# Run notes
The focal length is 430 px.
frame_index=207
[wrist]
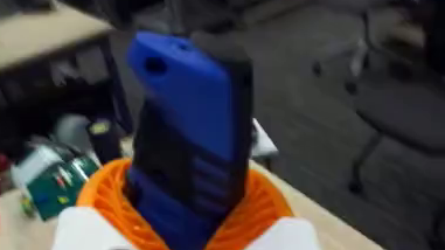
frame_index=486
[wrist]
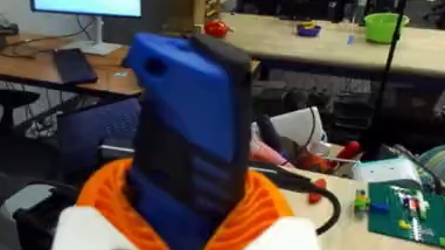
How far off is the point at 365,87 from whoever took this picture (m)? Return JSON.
{"estimate_m": 3.35}
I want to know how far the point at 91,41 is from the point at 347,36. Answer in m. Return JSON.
{"estimate_m": 1.42}
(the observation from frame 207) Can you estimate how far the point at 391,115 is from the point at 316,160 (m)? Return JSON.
{"estimate_m": 0.61}
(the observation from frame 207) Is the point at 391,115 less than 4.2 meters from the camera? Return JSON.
{"estimate": true}
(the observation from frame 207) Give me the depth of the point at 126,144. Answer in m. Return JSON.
{"estimate_m": 0.99}
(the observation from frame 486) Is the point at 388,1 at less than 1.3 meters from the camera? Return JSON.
{"estimate": false}
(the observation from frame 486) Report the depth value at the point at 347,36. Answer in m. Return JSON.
{"estimate_m": 2.54}
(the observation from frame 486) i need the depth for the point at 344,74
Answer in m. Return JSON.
{"estimate_m": 2.10}
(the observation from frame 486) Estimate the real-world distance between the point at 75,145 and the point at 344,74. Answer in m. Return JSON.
{"estimate_m": 1.42}
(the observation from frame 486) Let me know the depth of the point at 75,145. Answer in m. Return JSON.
{"estimate_m": 1.08}
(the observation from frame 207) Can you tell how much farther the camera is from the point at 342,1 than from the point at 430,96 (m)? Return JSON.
{"estimate_m": 1.07}
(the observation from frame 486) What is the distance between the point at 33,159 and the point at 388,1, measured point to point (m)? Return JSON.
{"estimate_m": 2.33}
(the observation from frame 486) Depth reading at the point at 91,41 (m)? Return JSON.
{"estimate_m": 2.16}
